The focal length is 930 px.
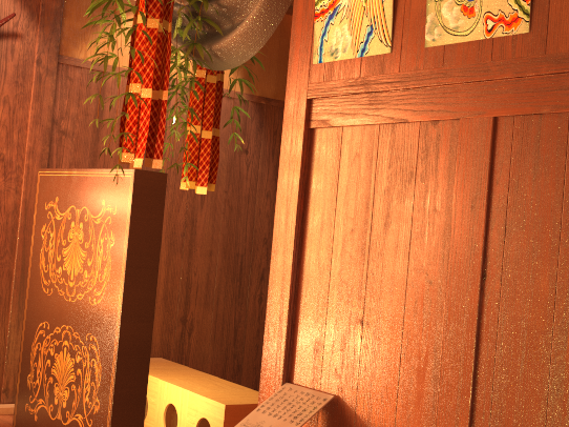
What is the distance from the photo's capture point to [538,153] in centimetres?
235

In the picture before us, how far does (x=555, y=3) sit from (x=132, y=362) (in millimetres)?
2140

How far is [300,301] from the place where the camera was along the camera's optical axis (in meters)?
3.08

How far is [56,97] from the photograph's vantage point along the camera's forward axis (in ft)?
16.9

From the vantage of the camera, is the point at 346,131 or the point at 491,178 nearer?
the point at 491,178

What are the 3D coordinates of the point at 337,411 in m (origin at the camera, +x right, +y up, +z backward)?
(0.17, -0.62, -2.89)

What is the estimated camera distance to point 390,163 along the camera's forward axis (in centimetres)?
279

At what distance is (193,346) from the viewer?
5.72 meters

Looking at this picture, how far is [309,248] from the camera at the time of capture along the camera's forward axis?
3.07 metres

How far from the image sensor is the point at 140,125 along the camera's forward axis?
3.75 m

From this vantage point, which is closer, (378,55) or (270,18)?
(378,55)

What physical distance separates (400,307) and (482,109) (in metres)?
0.63

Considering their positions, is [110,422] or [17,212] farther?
[17,212]

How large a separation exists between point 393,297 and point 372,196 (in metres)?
0.32

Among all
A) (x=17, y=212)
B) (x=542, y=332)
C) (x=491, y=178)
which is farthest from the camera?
(x=17, y=212)

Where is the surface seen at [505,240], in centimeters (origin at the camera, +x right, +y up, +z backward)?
(58, -7, -241)

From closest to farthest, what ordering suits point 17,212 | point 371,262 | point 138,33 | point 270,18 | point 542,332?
point 542,332 → point 371,262 → point 270,18 → point 138,33 → point 17,212

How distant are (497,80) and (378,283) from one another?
716 mm

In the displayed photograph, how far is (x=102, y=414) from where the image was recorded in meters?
3.63

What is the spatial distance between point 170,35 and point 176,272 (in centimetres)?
211

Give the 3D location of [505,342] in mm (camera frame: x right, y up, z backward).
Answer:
(574, -334, -2380)

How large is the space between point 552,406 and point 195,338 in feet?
12.1

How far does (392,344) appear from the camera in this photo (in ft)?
8.92
